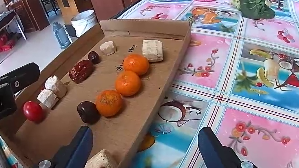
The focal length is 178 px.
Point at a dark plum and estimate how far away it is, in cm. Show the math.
Position in the image: (87, 112)
Opposite edges: (83, 101), (94, 123)
Size in the image = √((94 − 83)² + (123 − 101)²) = 25 px
Real size ≈ 3.0 cm
Distance = focal length × real size ÷ size in the image = 178 × 3.0 ÷ 25 = 21.4 cm
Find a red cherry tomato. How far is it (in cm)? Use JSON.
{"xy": [33, 111], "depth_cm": 21.4}
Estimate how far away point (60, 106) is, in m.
0.244
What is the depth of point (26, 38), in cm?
307.5
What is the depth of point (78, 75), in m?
0.266
